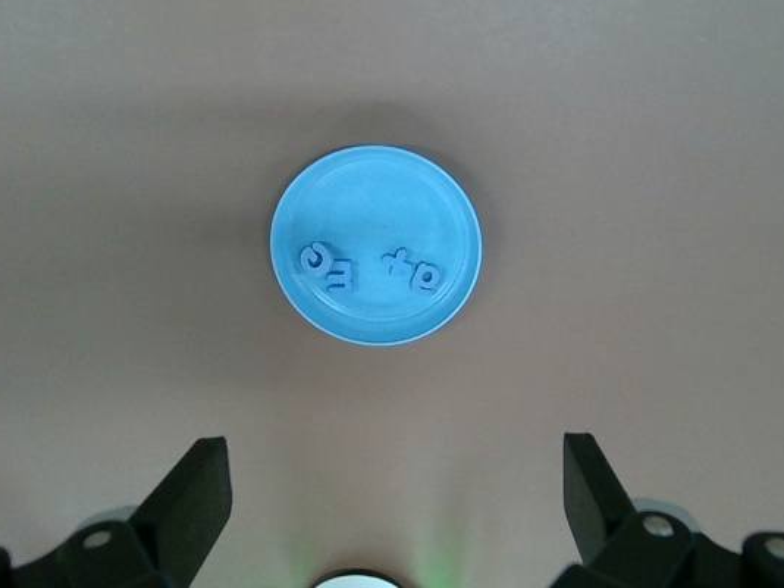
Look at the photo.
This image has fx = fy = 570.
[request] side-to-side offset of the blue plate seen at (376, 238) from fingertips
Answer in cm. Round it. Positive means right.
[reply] -4
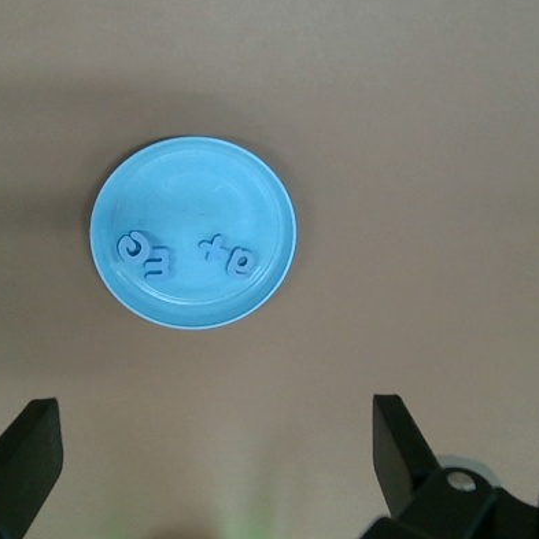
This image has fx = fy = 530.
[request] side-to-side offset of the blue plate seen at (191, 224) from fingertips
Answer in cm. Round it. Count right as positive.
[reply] -5
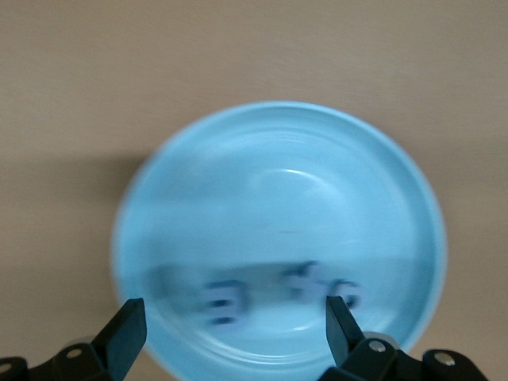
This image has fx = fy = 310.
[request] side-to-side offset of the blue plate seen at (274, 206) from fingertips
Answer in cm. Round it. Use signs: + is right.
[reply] 2
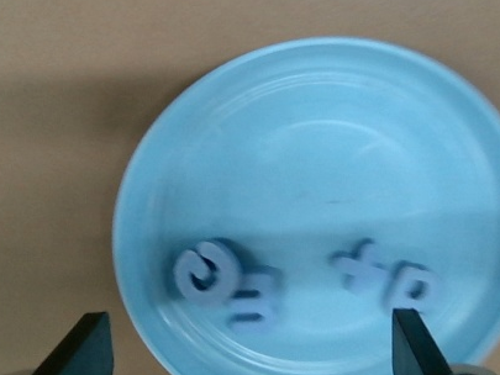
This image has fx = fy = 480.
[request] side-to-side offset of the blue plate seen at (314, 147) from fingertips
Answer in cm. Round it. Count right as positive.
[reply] 3
